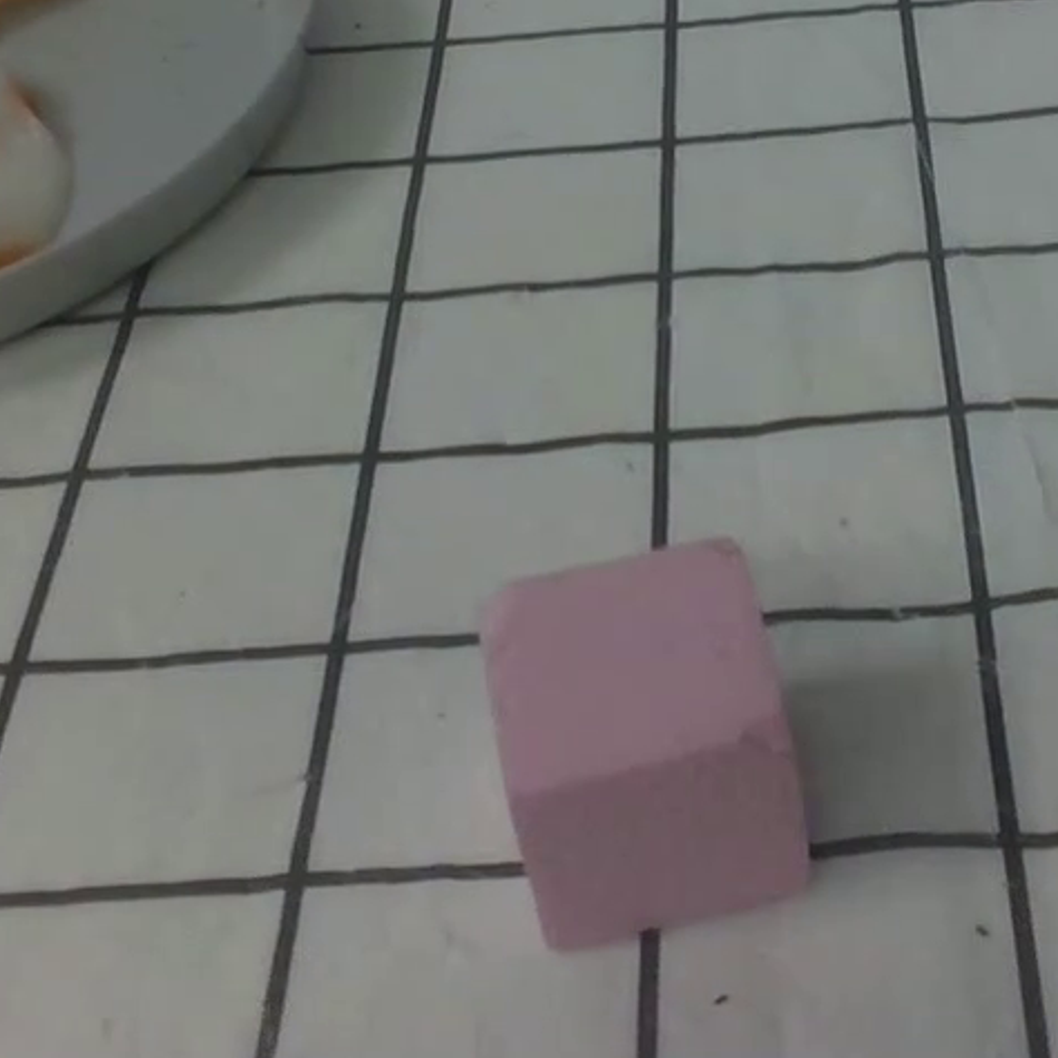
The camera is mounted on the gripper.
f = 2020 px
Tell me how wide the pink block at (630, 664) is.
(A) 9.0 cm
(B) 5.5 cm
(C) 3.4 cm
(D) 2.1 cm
C
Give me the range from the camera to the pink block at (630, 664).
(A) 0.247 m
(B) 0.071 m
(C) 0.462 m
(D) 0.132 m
A
